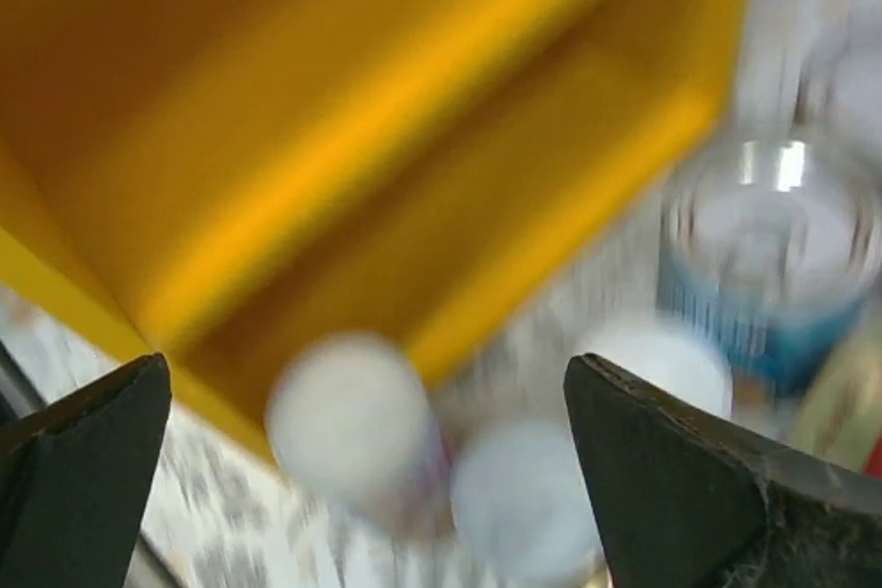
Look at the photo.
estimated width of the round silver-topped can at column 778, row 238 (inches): 3.5
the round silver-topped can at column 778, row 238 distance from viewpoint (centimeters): 27.6
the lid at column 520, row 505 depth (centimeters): 28.9
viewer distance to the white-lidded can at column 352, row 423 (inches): 10.8
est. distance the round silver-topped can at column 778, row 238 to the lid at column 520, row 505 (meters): 0.150
